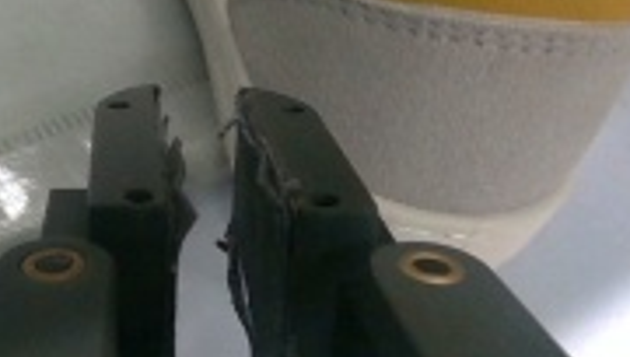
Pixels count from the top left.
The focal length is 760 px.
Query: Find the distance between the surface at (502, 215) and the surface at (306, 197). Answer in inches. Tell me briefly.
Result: The surface at (502, 215) and the surface at (306, 197) sit about 3 inches from each other.
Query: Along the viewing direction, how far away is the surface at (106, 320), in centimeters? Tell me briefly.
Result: Along the camera's viewing axis, the surface at (106, 320) is 7 centimeters out.
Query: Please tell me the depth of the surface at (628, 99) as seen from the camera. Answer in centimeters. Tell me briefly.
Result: The camera is separated from the surface at (628, 99) by 22 centimeters.
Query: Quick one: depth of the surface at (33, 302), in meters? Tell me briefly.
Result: The surface at (33, 302) appears at a camera distance of 0.07 meters.
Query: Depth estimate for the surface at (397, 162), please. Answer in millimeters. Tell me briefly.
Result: Looking through the camera, the surface at (397, 162) is about 137 millimeters away.
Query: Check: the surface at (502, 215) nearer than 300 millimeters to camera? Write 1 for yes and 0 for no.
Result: 1
